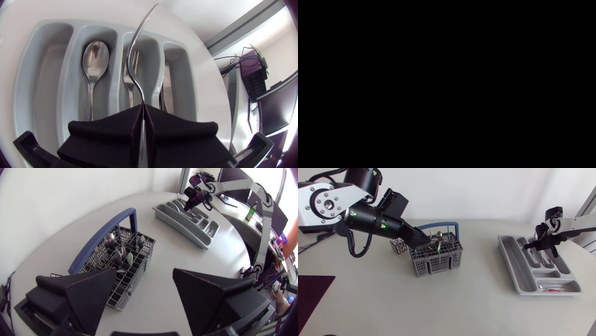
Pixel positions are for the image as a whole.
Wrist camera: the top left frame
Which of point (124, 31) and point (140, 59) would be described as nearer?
point (124, 31)

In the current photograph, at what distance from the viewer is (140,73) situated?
0.19m

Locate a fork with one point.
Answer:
(136, 86)

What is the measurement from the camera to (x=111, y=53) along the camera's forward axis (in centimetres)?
15.6

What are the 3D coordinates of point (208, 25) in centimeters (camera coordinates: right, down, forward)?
(40.4, -33.8, 52.3)

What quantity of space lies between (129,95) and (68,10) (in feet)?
0.86

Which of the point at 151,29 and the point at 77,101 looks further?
the point at 151,29

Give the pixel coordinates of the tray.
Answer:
(51, 27)

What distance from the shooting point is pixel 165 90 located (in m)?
0.20

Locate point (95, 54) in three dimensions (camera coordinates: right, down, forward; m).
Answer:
(-0.074, -0.037, 0.147)

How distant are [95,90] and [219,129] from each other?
37.0 centimetres

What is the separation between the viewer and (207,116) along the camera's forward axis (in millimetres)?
243

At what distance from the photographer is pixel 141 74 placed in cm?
18.5

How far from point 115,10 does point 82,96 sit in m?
0.23

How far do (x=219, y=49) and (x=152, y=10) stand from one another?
299 mm

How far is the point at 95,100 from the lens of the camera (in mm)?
145

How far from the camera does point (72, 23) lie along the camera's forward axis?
4.31 inches

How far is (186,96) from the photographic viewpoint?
0.573ft

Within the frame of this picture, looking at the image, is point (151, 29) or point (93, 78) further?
point (151, 29)
